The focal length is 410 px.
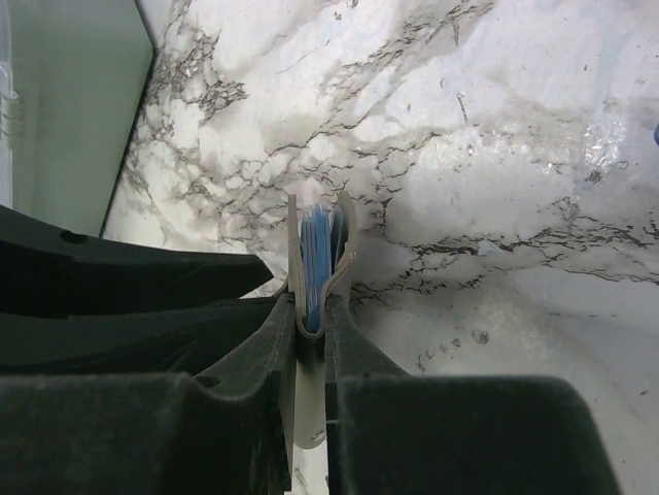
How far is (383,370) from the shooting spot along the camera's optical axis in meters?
0.08

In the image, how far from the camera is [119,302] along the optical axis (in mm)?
167

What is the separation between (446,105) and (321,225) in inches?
2.83

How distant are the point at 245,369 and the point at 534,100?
0.433ft

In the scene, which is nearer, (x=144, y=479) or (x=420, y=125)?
(x=144, y=479)

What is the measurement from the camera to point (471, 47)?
0.508ft

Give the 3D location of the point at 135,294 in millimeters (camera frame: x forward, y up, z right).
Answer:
(168, -18, -83)

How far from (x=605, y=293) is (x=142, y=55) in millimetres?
390

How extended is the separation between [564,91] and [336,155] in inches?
4.40

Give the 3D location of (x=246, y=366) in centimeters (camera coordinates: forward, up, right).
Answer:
(8.2, -2.4, -1.8)

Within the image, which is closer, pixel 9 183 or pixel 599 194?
pixel 599 194

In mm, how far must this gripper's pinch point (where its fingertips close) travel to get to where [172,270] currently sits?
65

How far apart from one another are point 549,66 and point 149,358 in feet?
0.56

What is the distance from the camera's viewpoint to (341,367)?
81 mm

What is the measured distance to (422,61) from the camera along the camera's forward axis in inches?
6.73

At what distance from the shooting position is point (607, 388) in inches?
5.35

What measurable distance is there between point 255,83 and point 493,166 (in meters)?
0.17

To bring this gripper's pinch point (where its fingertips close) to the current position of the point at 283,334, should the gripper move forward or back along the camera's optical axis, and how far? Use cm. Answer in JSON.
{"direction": "back", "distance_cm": 4.5}

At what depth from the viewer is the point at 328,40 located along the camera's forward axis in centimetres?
20.9

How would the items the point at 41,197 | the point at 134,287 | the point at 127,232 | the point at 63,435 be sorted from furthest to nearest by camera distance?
the point at 127,232 > the point at 41,197 > the point at 134,287 > the point at 63,435

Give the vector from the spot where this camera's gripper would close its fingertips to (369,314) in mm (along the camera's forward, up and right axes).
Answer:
(63, -14, 25)

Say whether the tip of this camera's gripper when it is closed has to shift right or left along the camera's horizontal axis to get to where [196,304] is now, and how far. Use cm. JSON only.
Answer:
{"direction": "left", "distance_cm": 5.7}

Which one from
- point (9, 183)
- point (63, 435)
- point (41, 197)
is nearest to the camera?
point (63, 435)

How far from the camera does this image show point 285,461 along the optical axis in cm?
8.5

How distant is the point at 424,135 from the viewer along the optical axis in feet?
0.57

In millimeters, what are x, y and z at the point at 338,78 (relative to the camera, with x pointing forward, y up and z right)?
(207, 88, 3)

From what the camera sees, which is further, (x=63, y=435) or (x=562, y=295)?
(x=562, y=295)
